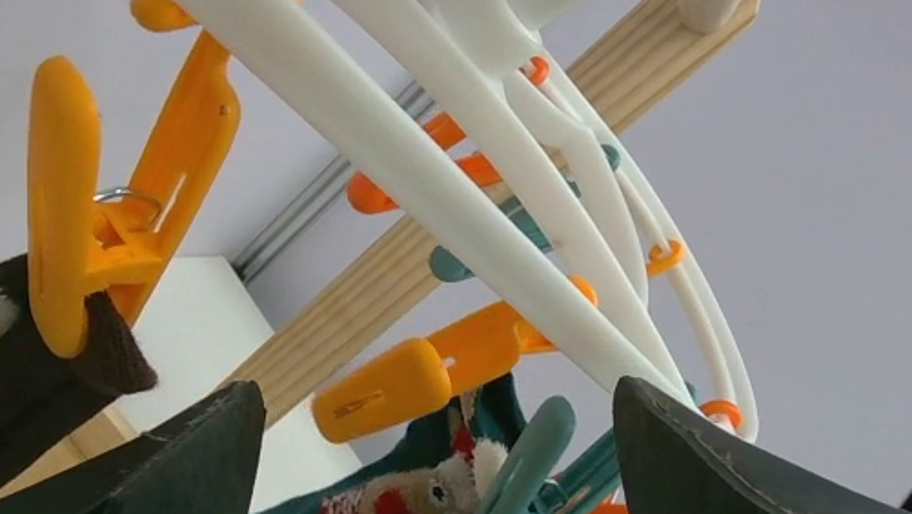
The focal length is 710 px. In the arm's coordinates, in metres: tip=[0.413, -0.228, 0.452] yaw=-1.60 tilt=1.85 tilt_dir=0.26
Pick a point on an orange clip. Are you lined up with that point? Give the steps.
Orange clip: at (414, 378)
Going straight down, the gripper lands at: (434, 397)
Error right in the picture ≈ 0.001 m
Error up in the picture ≈ 0.016 m
Picture right, in the arm's axes = (cos(yaw), sin(yaw)) = (cos(-1.60), sin(-1.60)) = (-0.029, -1.000)
Picture up, in the arm's axes = (-sin(yaw), cos(yaw)) = (1.000, -0.029)
Move = error right × picture right + error up × picture up = 0.001 × (-0.029, -1.000) + 0.016 × (1.000, -0.029) = (0.016, -0.001) m
Goal = tip + move = (0.413, -0.228) + (0.016, -0.001) = (0.429, -0.229) m
Length of the move = √(0.016² + (-0.001)²) = 0.016 m
Lined up (within 0.02 m)? 0.016 < 0.02, so yes
